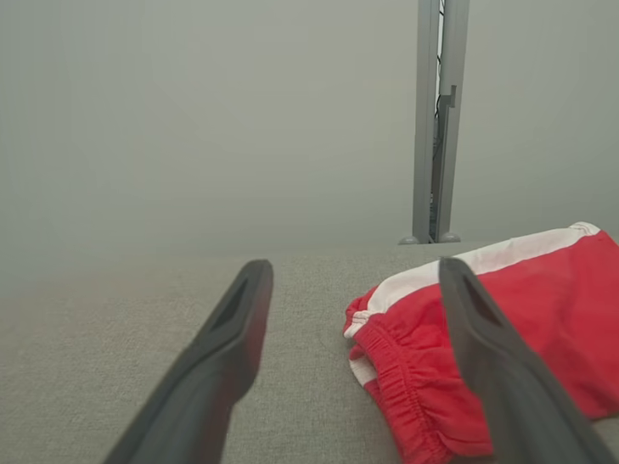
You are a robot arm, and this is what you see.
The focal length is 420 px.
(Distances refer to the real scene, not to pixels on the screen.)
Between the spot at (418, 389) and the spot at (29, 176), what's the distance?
Approximately 74.9 centimetres.
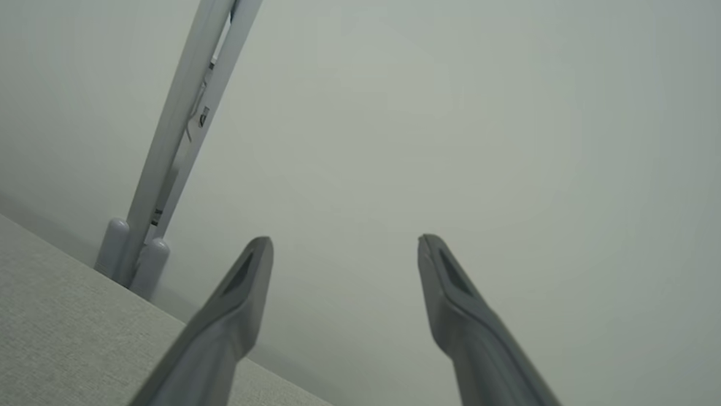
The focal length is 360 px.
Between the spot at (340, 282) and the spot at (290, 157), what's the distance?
Approximately 21.8 centimetres.
